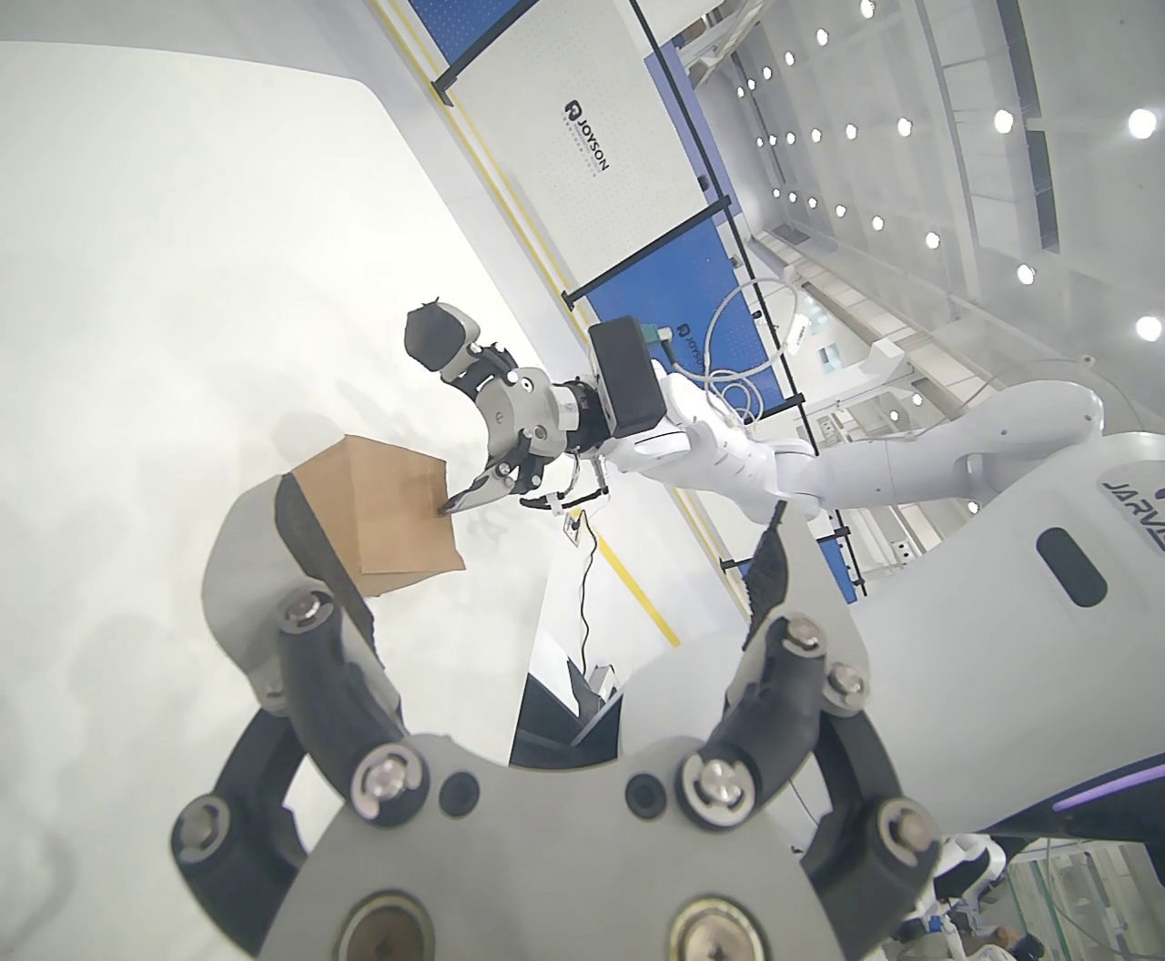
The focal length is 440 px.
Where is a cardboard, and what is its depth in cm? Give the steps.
Pixel: (374, 495)
Edges: (350, 435), (427, 577)
Size in the image = sqrt((427 - 350)^2 + (577 - 435)^2) = 162 px
Actual size ≈ 9.8 cm
Depth = focal length * actual size / size in the image = 440 * 9.8 / 162 = 26.6 cm
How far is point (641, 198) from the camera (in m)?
2.562
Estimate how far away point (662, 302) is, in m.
2.898
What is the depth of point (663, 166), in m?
2.434
